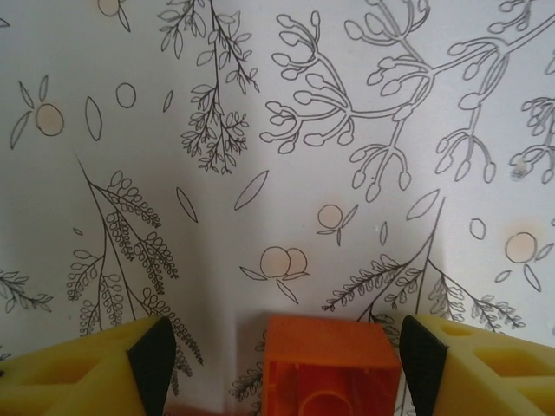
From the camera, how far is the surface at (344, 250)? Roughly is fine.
approximately 10 centimetres
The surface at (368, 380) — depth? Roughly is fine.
approximately 8 centimetres
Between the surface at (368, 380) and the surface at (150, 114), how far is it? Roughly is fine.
approximately 9 centimetres
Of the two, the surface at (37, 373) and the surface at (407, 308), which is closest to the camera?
the surface at (37, 373)
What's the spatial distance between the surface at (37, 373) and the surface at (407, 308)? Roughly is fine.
approximately 9 centimetres
